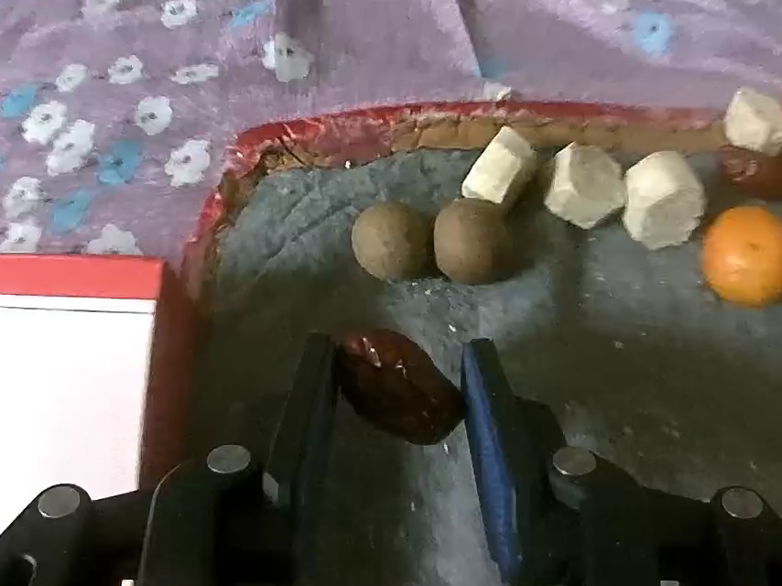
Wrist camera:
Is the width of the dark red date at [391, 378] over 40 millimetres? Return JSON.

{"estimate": false}

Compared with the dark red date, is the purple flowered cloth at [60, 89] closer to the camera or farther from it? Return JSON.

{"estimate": "farther"}

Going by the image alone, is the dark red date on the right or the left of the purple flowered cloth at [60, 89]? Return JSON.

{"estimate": "right"}

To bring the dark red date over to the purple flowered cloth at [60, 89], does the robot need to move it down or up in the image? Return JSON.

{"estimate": "up"}

